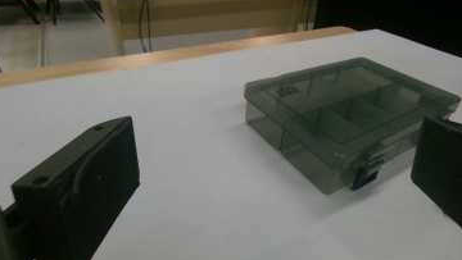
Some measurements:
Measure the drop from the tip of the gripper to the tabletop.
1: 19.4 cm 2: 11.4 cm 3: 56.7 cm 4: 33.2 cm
2: 11.4 cm

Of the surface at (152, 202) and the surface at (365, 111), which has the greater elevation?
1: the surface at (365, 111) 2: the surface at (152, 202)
1: the surface at (365, 111)

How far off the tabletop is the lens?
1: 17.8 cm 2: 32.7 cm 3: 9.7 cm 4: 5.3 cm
1: 17.8 cm

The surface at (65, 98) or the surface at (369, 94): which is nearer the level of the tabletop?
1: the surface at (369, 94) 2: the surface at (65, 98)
2: the surface at (65, 98)

